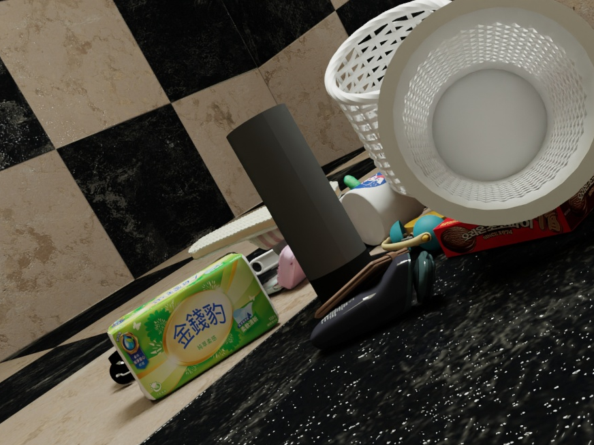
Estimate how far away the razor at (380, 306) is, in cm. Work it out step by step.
Edge pixels: (310, 338), (435, 265)
Actual size parallel to the image plane ≈ 13.9 cm
Size in the image = sqrt((435 - 310)^2 + (338 - 265)^2) = 145 px
Focal length ≈ 630 px
Distance = focal length * actual size / size in the image = 630 * 13.9 / 145 = 60.4 cm
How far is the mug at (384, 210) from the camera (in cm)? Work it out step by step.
Edge pixels: (361, 240), (417, 200)
Actual size parallel to the image plane ≈ 10.5 cm
Size in the image = sqrt((417 - 361)^2 + (240 - 200)^2) = 69 px
Distance = focal length * actual size / size in the image = 630 * 10.5 / 69 = 95.9 cm
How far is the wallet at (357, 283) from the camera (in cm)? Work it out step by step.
Edge pixels: (314, 318), (403, 248)
Actual size parallel to the image plane ≈ 11.9 cm
Size in the image = sqrt((403 - 314)^2 + (318 - 248)^2) = 113 px
Distance = focal length * actual size / size in the image = 630 * 11.9 / 113 = 66.3 cm
